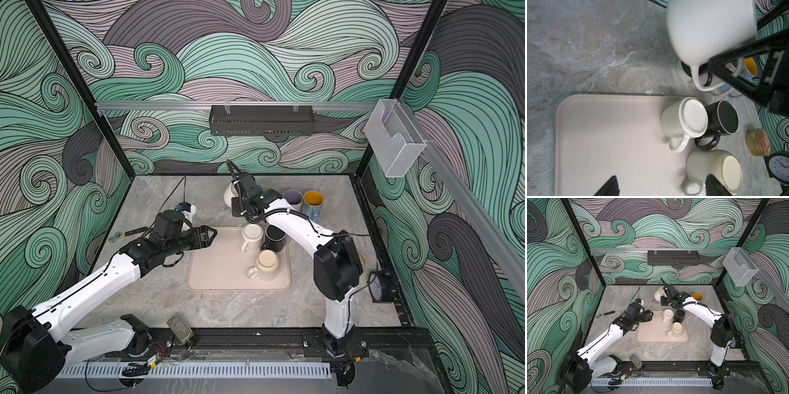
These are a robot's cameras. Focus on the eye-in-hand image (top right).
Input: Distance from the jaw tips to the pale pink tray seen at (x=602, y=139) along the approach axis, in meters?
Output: Roughly 0.126 m
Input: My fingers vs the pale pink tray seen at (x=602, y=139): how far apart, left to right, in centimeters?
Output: Left: 11.0 cm
